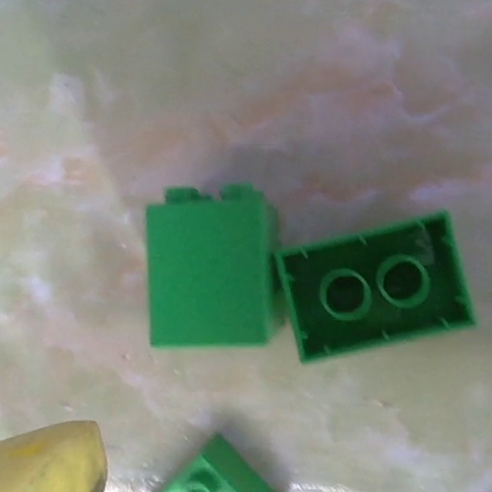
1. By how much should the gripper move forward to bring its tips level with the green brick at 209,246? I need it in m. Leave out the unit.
0.055
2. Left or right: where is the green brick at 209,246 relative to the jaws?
left
